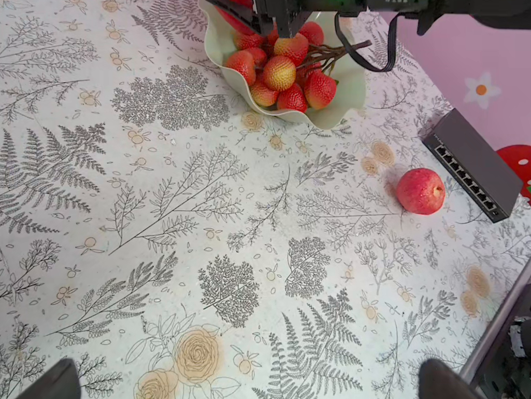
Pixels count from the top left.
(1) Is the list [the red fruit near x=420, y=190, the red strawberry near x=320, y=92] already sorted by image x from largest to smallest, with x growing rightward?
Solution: yes
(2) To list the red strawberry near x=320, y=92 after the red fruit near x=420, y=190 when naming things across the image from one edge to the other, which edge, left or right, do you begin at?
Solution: right
